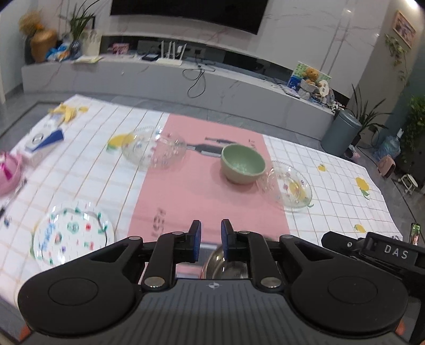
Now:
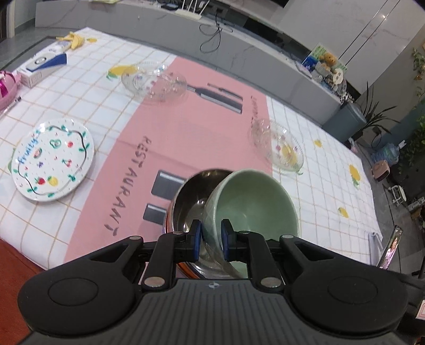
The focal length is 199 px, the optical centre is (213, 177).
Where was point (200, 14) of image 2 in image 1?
[180, 59]
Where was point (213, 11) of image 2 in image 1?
[192, 53]
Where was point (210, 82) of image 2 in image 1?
[207, 136]
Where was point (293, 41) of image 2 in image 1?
[274, 65]
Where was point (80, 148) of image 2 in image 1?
[99, 230]
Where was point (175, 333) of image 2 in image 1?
on the gripper
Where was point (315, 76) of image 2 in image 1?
[302, 94]
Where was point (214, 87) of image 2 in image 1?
[212, 140]
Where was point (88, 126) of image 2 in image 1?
[101, 205]
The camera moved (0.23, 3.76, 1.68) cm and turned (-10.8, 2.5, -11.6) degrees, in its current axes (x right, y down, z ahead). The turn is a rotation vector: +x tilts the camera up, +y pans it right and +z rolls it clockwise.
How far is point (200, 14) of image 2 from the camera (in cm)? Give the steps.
Match in image 1: (180, 59)
Lens distortion: too large to triangulate
Depth ~ 113.7 cm
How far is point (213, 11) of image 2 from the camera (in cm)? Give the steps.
Match in image 1: (192, 53)
Lens distortion: too large to triangulate
Depth ~ 114.6 cm
